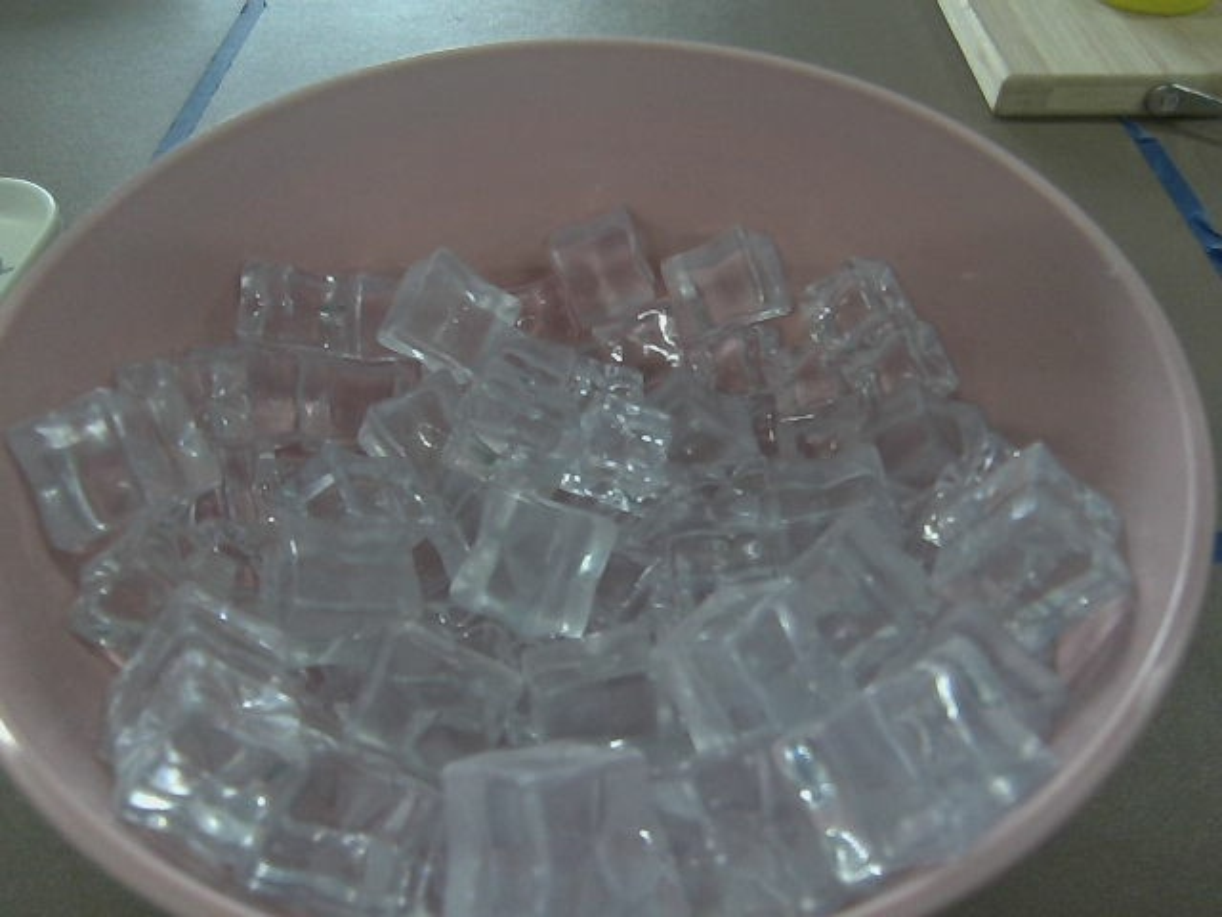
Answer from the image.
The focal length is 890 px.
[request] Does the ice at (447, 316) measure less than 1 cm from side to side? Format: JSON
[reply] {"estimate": false}
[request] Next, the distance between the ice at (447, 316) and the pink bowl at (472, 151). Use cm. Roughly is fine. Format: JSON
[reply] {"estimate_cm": 4}
